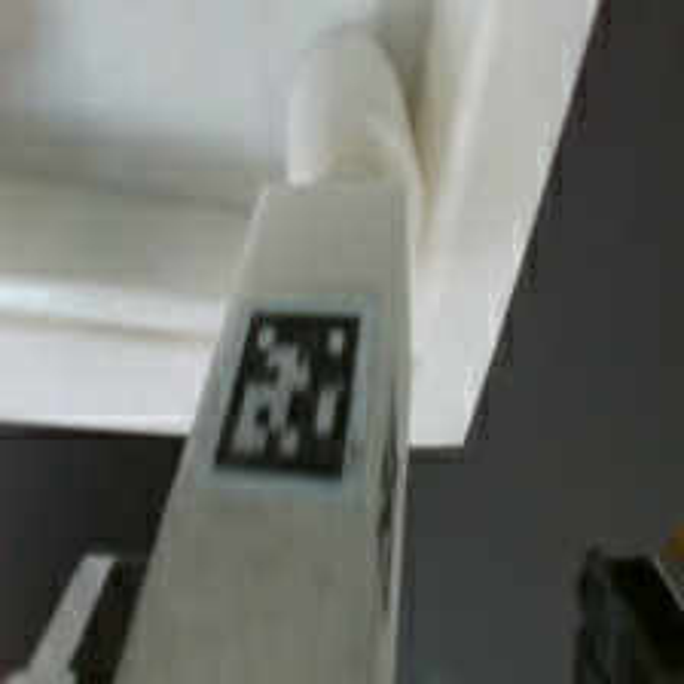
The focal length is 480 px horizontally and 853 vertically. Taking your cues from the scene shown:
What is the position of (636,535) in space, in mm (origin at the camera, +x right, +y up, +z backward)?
(142, -55, -237)

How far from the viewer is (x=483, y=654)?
0.888 feet

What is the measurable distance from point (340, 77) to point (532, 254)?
82mm

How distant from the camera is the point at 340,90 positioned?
0.115 m

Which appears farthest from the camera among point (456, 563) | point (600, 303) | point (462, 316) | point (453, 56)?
point (456, 563)

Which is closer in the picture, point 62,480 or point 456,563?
point 62,480

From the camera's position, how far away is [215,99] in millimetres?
127

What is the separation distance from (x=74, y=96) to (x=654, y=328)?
19.7cm

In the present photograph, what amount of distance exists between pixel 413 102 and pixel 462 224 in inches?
0.98

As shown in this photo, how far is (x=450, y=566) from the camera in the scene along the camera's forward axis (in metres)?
0.233

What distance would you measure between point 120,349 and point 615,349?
6.74 inches

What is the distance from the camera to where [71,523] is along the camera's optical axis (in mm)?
196

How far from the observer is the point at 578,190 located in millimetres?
155

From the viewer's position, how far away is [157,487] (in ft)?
0.630

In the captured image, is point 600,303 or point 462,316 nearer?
point 462,316

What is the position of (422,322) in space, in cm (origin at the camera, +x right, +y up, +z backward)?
(2.1, 0.2, -13.5)

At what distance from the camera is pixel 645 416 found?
20.2 centimetres

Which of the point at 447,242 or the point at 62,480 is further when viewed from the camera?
the point at 62,480

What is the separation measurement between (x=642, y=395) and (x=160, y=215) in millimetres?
186

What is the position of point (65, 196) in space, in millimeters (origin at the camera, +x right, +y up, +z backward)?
(-74, 21, -128)

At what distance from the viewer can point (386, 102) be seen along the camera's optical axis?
116mm

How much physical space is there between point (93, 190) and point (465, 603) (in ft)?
0.657

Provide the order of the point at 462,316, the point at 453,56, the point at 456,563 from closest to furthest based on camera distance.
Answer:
the point at 453,56
the point at 462,316
the point at 456,563
